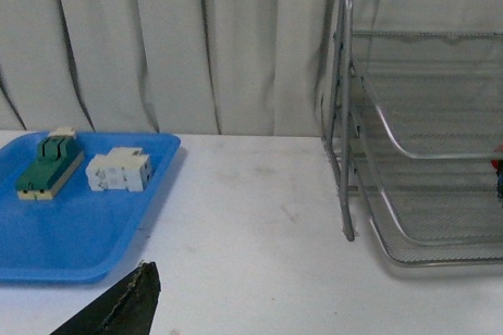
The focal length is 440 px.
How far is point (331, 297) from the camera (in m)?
0.440
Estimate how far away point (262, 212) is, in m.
0.565
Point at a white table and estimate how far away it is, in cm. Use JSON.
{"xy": [257, 282], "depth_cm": 45.7}
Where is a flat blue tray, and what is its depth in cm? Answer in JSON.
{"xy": [39, 226], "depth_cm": 52.9}
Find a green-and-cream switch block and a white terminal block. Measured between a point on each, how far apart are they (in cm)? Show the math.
Green-and-cream switch block: at (50, 164), depth ≈ 58.2 cm
White terminal block: at (120, 171), depth ≈ 56.7 cm
Offset across the image ≈ 10.1 cm
Depth offset = 58.2 − 56.7 = 1.5 cm
Distance = √(offset across the image² + depth offset²) = √(10.1² + 1.5²) = 10.2 cm
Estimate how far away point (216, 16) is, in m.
0.617
